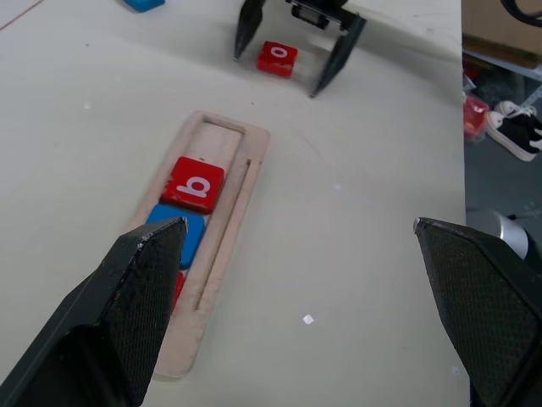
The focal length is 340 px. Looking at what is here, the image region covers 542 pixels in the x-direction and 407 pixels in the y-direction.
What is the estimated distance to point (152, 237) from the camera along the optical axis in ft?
0.253

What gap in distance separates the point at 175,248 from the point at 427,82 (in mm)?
316

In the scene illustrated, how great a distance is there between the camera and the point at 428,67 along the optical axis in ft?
1.096

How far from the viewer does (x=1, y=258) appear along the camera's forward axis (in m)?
0.174

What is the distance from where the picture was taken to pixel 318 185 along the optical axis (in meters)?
0.235

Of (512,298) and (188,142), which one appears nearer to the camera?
(512,298)

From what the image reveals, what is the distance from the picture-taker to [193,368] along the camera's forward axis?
16.3 cm

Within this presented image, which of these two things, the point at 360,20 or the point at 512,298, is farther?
the point at 360,20

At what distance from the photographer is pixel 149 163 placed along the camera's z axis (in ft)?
0.725

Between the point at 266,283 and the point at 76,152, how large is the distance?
0.148m

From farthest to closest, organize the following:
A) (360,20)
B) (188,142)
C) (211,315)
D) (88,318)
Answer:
(360,20) > (188,142) > (211,315) > (88,318)

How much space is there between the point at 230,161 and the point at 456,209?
6.44 inches

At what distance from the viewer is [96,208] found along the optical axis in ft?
0.649

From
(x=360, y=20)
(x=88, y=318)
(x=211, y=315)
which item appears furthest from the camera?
(x=360, y=20)

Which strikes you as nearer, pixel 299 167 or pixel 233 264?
pixel 233 264

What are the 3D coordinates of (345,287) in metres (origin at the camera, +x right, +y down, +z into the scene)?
(0.044, 0.048, 0.198)

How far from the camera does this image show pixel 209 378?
6.37 inches

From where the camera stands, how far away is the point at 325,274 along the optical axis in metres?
0.201

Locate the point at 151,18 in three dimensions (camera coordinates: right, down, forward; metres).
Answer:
(-0.108, -0.169, 0.296)

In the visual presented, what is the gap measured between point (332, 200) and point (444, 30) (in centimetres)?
29.4

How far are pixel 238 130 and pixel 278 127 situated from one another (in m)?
0.032

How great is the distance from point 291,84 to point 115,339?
26.4 centimetres

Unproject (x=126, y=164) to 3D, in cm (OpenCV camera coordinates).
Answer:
(-9.5, -2.7, 21.7)
